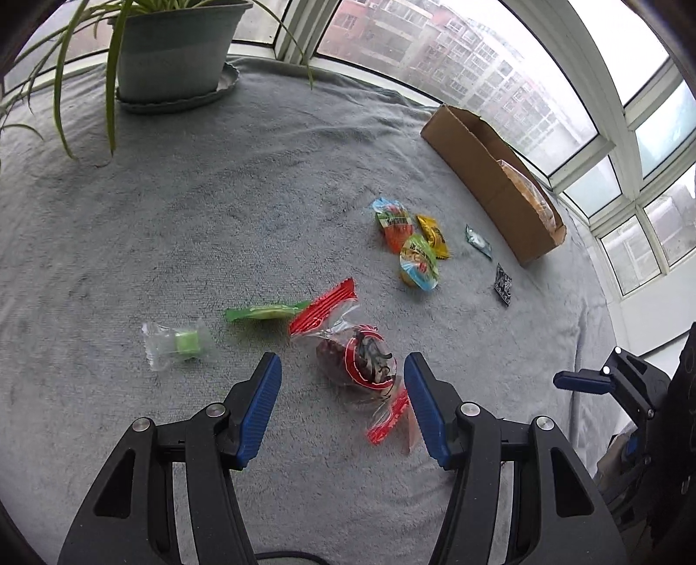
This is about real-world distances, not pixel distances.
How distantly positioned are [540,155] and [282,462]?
92.6 centimetres

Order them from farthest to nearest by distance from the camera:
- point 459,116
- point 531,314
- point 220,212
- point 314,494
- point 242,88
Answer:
point 459,116
point 531,314
point 242,88
point 220,212
point 314,494

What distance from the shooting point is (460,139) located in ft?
0.967

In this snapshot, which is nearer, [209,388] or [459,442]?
[459,442]

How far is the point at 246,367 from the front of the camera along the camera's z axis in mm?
133

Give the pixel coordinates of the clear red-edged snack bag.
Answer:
(354, 357)

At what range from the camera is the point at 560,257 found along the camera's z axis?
0.418 metres

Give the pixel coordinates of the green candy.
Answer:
[185, 343]

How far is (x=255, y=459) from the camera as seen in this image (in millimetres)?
113

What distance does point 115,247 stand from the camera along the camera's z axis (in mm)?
122

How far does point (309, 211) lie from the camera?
0.194 m

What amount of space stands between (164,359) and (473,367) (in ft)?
0.713

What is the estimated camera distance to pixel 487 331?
8.69 inches

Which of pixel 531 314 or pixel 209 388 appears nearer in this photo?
pixel 209 388

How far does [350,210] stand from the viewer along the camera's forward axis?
21.1cm

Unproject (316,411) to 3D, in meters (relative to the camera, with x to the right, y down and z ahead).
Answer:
(-0.014, 0.068, 0.137)

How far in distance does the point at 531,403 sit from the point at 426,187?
0.264 m

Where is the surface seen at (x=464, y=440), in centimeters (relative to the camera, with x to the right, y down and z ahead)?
(3.6, 4.5, 6.4)

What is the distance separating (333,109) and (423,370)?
315mm
